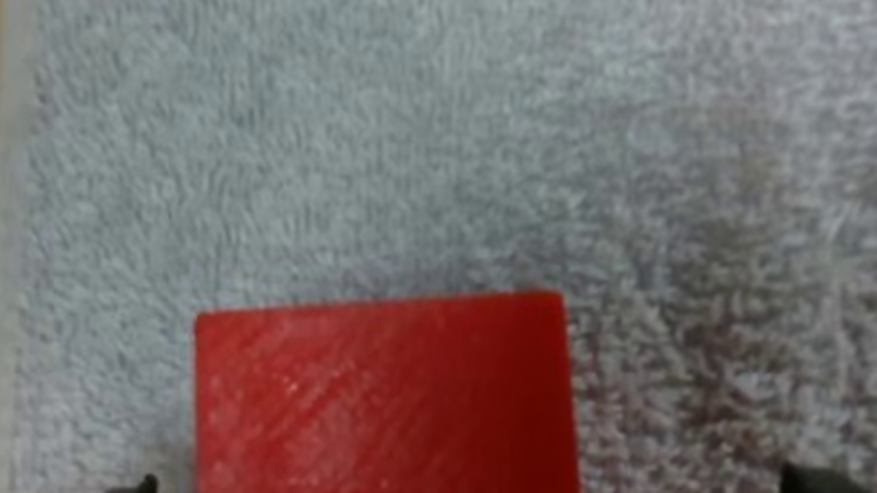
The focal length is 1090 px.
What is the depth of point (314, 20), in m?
0.16
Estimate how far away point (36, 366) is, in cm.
15.6
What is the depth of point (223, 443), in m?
0.11
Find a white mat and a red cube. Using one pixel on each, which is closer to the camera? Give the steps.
White mat: pixel (544, 70), depth ~ 15.8 cm
Red cube: pixel (382, 470), depth ~ 11.2 cm
Depths: 11.2 < 15.8
Closer to the camera: red cube
